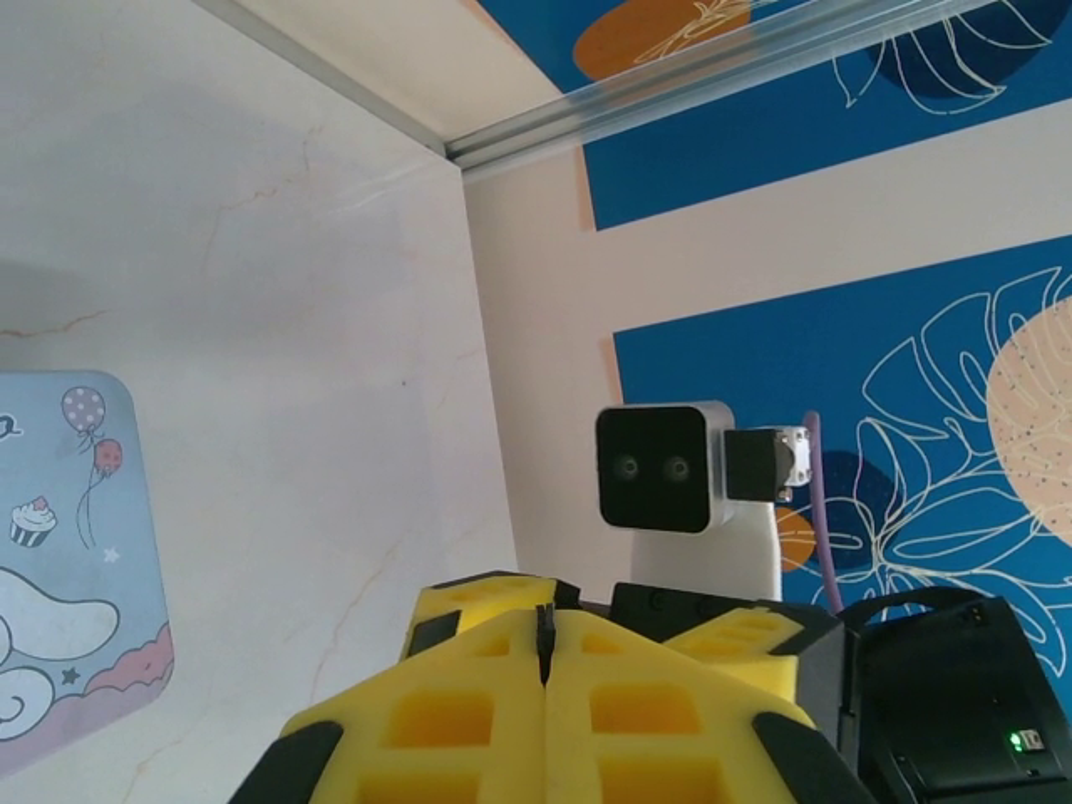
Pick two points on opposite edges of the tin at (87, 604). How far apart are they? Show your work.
Actual size ≈ 12.9 cm
Edge pixels: (87, 371), (87, 734)
Size in pixels = 734 - 371 = 363 px
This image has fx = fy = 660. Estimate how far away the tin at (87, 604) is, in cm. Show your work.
Depth = focal length · actual size / size in pixels = 660 · 12.9 / 363 = 23.5 cm
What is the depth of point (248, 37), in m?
0.461
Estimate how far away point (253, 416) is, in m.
0.408
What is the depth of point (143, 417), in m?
0.343
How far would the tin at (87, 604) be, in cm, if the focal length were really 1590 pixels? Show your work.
Depth = focal length · actual size / size in pixels = 1590 · 12.9 / 363 = 56.5 cm
